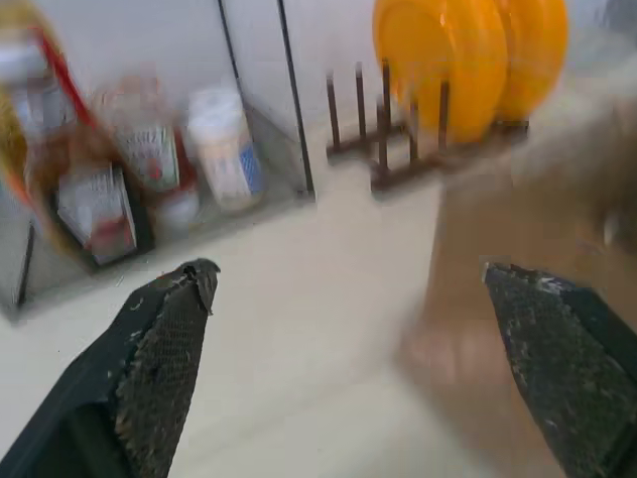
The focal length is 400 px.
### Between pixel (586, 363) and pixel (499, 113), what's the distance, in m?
0.427 metres

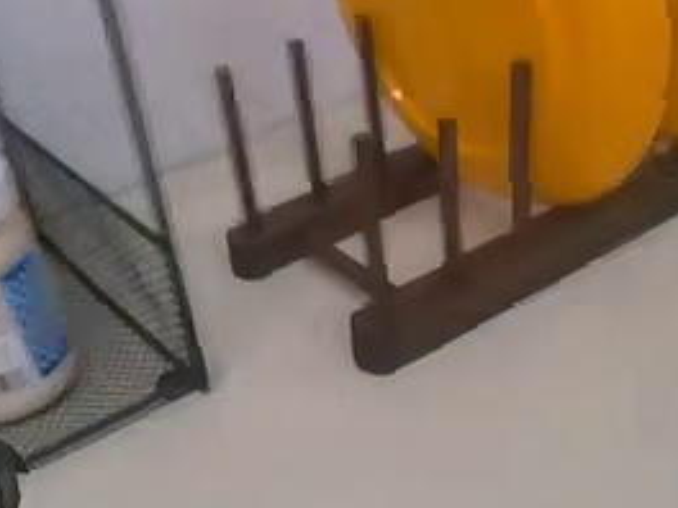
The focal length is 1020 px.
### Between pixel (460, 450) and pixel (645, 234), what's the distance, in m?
0.156 metres

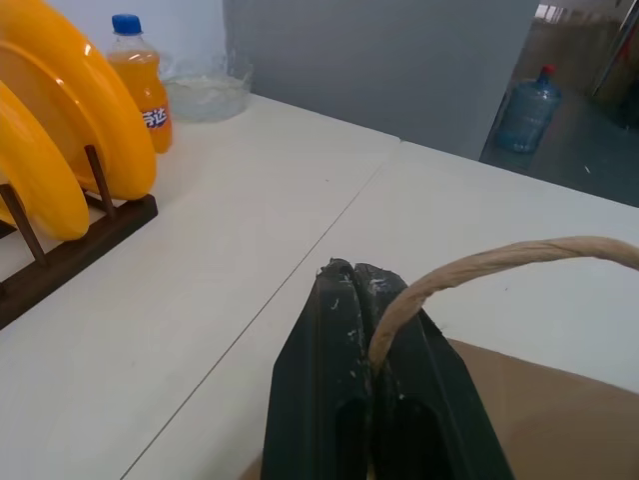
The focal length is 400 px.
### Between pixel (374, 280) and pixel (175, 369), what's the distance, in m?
0.253 metres

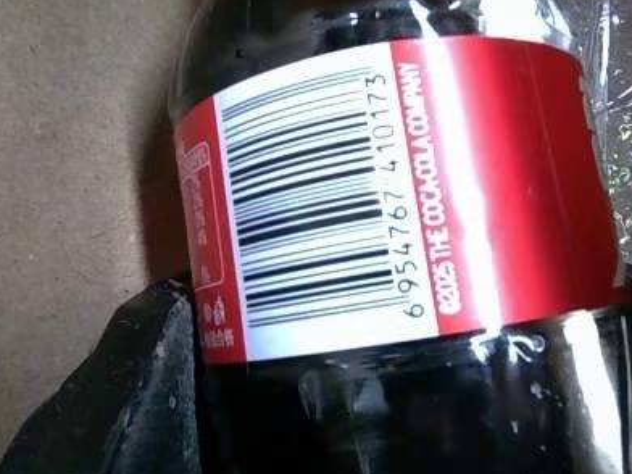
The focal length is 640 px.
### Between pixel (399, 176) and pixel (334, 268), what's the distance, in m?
0.012 metres

